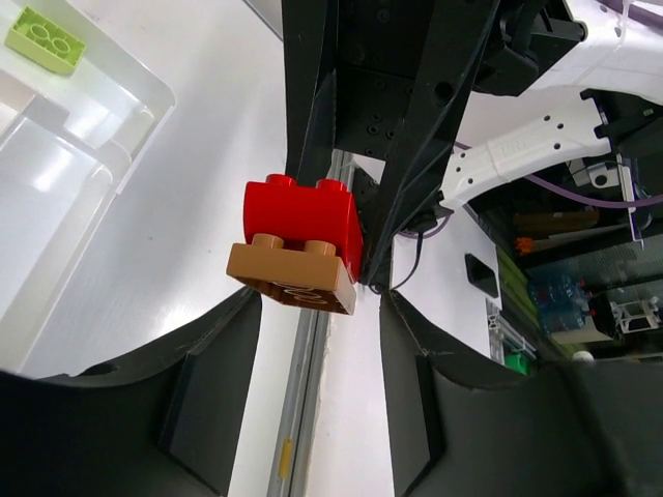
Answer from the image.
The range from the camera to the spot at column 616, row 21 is 28.6 centimeters.
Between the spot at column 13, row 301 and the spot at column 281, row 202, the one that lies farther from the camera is the spot at column 13, row 301.
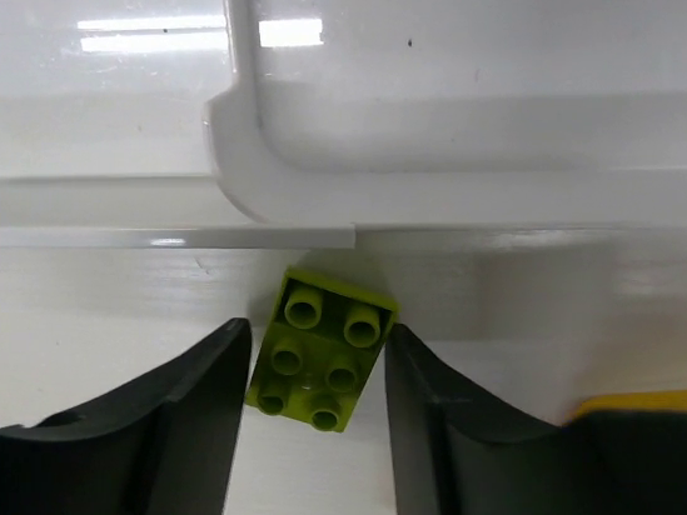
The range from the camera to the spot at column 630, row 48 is 11.3 centimeters.
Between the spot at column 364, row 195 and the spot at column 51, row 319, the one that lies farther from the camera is the spot at column 51, row 319.
